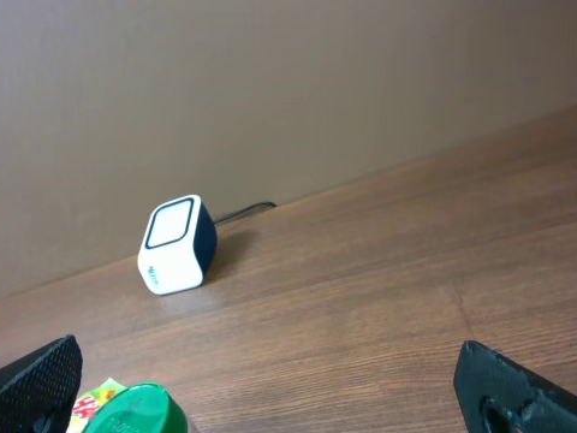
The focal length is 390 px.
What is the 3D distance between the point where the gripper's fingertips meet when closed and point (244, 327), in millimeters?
325

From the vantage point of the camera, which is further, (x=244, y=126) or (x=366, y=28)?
(x=244, y=126)

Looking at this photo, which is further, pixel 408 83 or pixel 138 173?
pixel 138 173

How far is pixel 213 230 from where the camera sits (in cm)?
57.0

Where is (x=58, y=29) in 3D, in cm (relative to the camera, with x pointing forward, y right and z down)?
(52.2, -32.1, -26.1)

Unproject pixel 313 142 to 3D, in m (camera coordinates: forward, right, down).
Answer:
(0.593, 0.036, -0.112)

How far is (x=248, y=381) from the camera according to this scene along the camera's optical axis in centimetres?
34.1

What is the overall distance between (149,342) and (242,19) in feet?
1.396

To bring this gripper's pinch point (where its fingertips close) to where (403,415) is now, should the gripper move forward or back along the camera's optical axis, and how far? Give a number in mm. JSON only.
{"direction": "forward", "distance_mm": 170}

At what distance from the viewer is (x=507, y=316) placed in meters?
0.302

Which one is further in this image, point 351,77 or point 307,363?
point 351,77

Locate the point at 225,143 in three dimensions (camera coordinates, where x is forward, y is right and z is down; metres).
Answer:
(0.598, -0.098, -0.113)

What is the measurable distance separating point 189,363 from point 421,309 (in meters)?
0.231

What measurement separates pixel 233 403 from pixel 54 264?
57.0cm

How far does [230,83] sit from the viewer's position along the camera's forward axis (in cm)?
55.4

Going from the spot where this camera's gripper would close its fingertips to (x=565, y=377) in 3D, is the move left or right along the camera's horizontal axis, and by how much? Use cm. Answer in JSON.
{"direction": "right", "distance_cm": 17.7}

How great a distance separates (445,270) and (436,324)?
0.223 feet

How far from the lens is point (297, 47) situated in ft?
1.732

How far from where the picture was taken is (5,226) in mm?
686

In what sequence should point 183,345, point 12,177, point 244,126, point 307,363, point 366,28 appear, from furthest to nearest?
point 12,177
point 244,126
point 366,28
point 183,345
point 307,363

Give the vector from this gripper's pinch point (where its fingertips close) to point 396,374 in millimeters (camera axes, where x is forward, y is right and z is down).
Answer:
(200, 85, 83)

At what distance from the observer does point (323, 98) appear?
0.560 meters

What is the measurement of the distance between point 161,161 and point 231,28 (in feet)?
0.754

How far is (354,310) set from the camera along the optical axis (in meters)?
0.369

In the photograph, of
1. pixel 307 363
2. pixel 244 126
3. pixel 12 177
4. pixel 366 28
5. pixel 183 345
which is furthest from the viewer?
pixel 12 177

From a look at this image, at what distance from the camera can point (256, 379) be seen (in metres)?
0.339

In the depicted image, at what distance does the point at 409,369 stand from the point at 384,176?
0.348 meters
